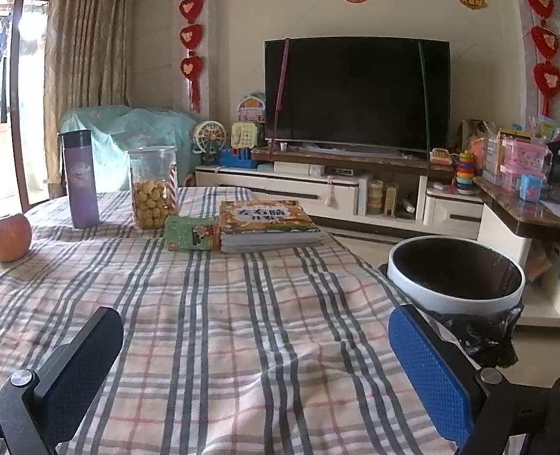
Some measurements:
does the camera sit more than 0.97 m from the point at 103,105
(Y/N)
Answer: Y
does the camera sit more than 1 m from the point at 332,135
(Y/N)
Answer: Y
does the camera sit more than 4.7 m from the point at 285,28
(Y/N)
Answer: N
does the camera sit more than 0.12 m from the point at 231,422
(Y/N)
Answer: Y
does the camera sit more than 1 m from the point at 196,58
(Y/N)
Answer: Y
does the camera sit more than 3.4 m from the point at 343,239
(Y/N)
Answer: N
